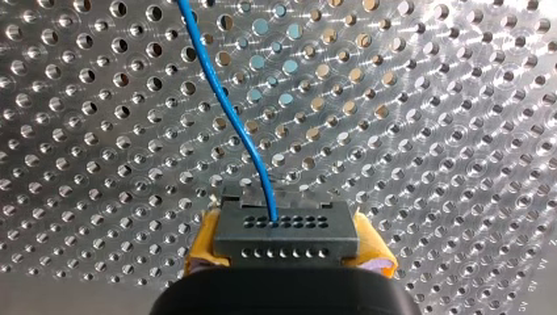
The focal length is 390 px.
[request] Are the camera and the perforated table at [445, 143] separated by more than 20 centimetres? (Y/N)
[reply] Y.
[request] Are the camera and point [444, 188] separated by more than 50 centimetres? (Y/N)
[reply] N.
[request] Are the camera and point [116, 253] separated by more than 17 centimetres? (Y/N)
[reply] Y.
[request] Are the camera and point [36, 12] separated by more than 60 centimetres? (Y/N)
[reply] N.
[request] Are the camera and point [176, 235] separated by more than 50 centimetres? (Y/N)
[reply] N.
